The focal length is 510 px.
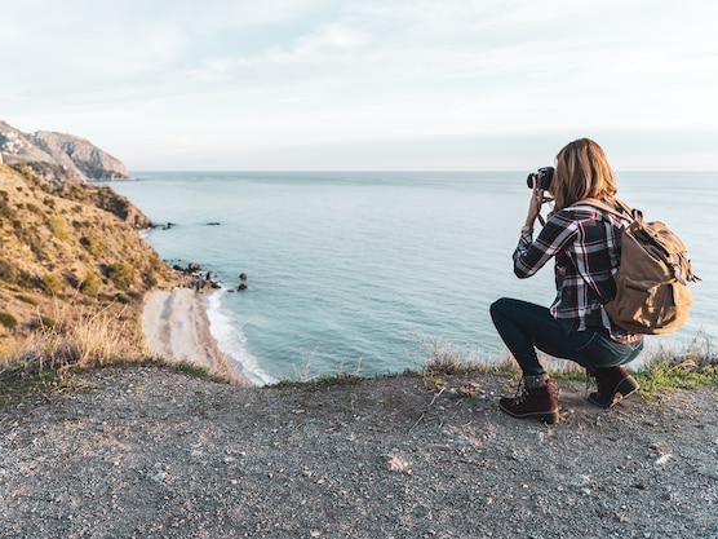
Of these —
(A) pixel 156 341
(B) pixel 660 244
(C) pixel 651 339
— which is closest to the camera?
(B) pixel 660 244

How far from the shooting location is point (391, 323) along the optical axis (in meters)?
32.3

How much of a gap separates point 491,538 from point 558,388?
296cm

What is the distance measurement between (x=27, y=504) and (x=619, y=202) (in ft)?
17.6

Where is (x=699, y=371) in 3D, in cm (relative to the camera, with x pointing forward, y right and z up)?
(664, 433, -130)

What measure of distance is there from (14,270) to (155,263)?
15.6 m

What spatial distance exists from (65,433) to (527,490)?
4319mm

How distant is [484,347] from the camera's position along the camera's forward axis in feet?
89.6

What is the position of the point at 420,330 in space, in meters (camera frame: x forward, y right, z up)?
(30.83, 3.68, -3.66)

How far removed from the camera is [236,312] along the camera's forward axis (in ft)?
125

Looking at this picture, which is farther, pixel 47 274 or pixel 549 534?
pixel 47 274

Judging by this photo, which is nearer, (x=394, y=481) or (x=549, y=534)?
(x=549, y=534)

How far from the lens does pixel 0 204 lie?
1455 inches

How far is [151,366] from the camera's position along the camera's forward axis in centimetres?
701

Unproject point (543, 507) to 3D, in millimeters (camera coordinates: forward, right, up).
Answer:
(3767, 1342, -1737)

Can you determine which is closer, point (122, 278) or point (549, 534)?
point (549, 534)

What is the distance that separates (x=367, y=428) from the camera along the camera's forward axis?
202 inches

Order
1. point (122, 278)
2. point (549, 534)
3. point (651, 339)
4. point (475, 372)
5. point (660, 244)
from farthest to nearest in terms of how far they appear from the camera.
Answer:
1. point (122, 278)
2. point (651, 339)
3. point (475, 372)
4. point (660, 244)
5. point (549, 534)

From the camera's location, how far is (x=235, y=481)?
13.6ft

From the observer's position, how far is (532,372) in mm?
5020

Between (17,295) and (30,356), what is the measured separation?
27831 mm

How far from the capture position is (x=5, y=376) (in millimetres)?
6265

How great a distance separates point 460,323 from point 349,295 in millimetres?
11433
